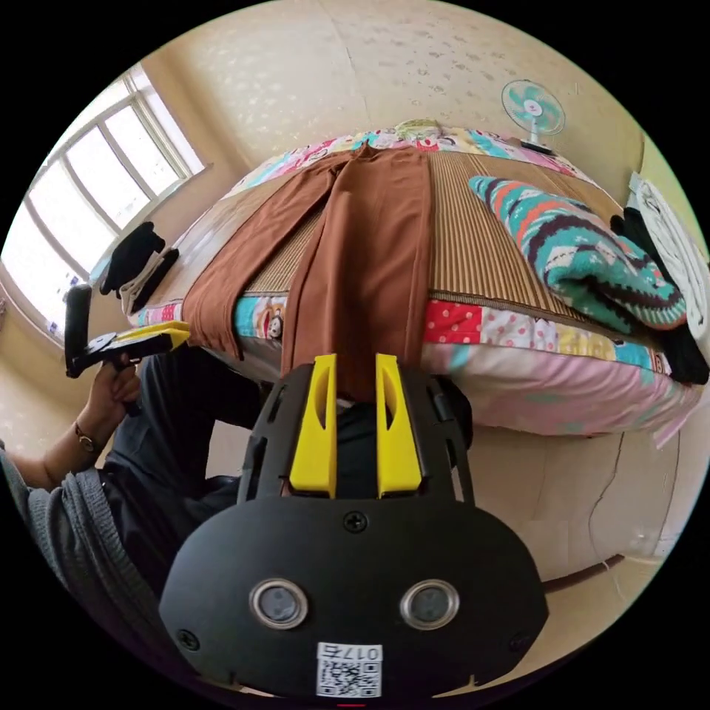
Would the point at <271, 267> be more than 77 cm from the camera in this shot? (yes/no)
No.
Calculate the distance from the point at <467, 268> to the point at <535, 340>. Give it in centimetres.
Roughly 12.3 cm.
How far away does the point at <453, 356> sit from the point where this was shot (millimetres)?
Roughly 218 mm.
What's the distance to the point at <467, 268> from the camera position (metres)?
Roughly 0.229 m.
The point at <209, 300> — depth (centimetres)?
Roughly 34.5 cm.
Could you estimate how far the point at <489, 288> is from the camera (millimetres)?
Roughly 212 mm.
